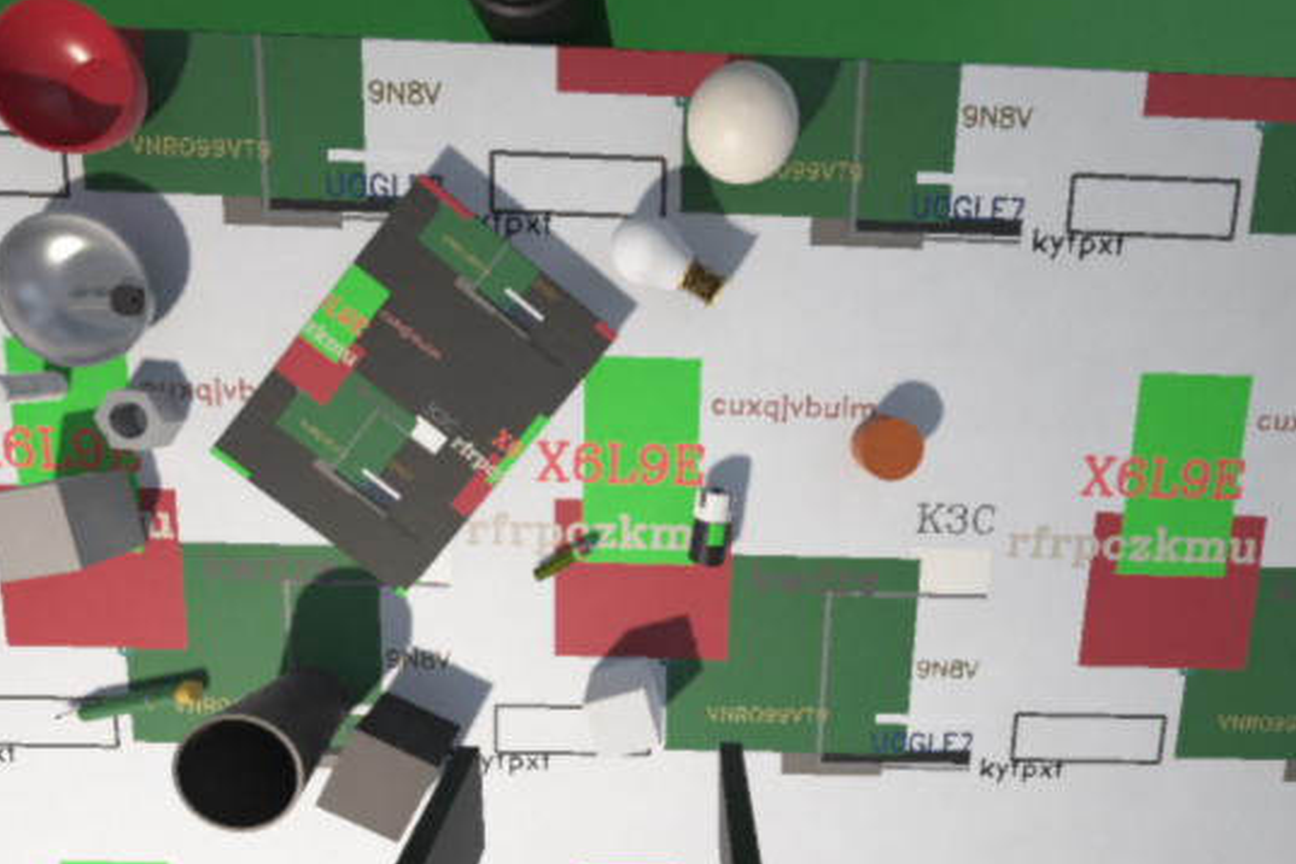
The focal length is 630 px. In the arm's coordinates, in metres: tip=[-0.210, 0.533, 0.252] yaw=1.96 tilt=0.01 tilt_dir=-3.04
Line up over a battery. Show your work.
Battery: at (710, 527)
Going straight down, the gripper lands at: (651, 473)
Offset right in the image ≈ 0.040 m
Offset up in the image ≈ -0.032 m
Image right, in the arm's axes = (cos(yaw), sin(yaw)) = (cos(1.96), sin(1.96)) = (-0.379, 0.925)
Image up, in the arm's axes = (-sin(yaw), cos(yaw)) = (-0.925, -0.379)
Move = offset right × image right + offset up × image up = 0.040 × (-0.379, 0.925) + (-0.032) × (-0.925, -0.379) = (0.014, 0.049) m
Goal = tip + move = (-0.210, 0.533) + (0.014, 0.049) = (-0.196, 0.582) m
Length of the move = √(0.014² + 0.049²) = 0.051 m
Lined up already (within 0.02 m)? 0.051 ≥ 0.02, so no
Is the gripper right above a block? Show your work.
Block: at (387, 766)
Going straight down, the gripper lands at: (651, 473)
Offset right in the image ≈ -0.176 m
Offset up in the image ≈ -0.186 m
Image right, in the arm's axes = (cos(yaw), sin(yaw)) = (cos(1.96), sin(1.96)) = (-0.379, 0.925)
Image up, in the arm's axes = (-sin(yaw), cos(yaw)) = (-0.925, -0.379)
Move = offset right × image right + offset up × image up = -0.176 × (-0.379, 0.925) + (-0.186) × (-0.925, -0.379) = (0.239, -0.092) m
Goal = tip + move = (-0.210, 0.533) + (0.239, -0.092) = (0.029, 0.441) m
Length of the move = √(0.239² + (-0.092)²) = 0.256 m
Lined up (within 0.02 m)? 0.256 ≥ 0.02, so no
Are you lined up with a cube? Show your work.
Cube: at (623, 708)
Going straight down, the gripper lands at: (651, 473)
Offset right in the image ≈ -0.019 m
Offset up in the image ≈ -0.150 m
Image right, in the arm's axes = (cos(yaw), sin(yaw)) = (cos(1.96), sin(1.96)) = (-0.379, 0.925)
Image up, in the arm's axes = (-sin(yaw), cos(yaw)) = (-0.925, -0.379)
Move = offset right × image right + offset up × image up = -0.019 × (-0.379, 0.925) + (-0.150) × (-0.925, -0.379) = (0.146, 0.039) m
Goal = tip + move = (-0.210, 0.533) + (0.146, 0.039) = (-0.064, 0.572) m
Length of the move = √(0.146² + 0.039²) = 0.151 m
Lined up (within 0.02 m)? 0.151 ≥ 0.02, so no
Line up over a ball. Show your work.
Ball: at (742, 121)
Going straight down, the gripper lands at: (651, 473)
Offset right in the image ≈ 0.055 m
Offset up in the image ≈ 0.212 m
Image right, in the arm's axes = (cos(yaw), sin(yaw)) = (cos(1.96), sin(1.96)) = (-0.379, 0.925)
Image up, in the arm's axes = (-sin(yaw), cos(yaw)) = (-0.925, -0.379)
Move = offset right × image right + offset up × image up = 0.055 × (-0.379, 0.925) + 0.212 × (-0.925, -0.379) = (-0.217, -0.029) m
Goal = tip + move = (-0.210, 0.533) + (-0.217, -0.029) = (-0.427, 0.504) m
Length of the move = √((-0.217)² + (-0.029)²) = 0.219 m
Lined up already (within 0.02 m)? 0.219 ≥ 0.02, so no
